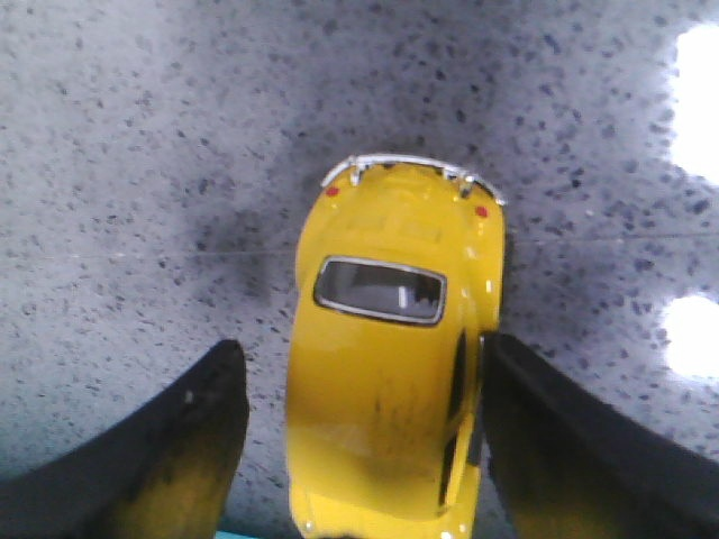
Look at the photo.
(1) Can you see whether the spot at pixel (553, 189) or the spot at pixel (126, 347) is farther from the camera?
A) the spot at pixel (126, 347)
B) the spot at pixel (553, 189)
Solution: A) the spot at pixel (126, 347)
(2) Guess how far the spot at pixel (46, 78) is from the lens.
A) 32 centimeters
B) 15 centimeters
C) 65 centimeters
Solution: B) 15 centimeters
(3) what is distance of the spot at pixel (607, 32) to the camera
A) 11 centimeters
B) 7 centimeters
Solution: A) 11 centimeters
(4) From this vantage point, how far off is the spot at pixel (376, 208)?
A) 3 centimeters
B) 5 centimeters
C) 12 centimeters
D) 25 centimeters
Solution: C) 12 centimeters
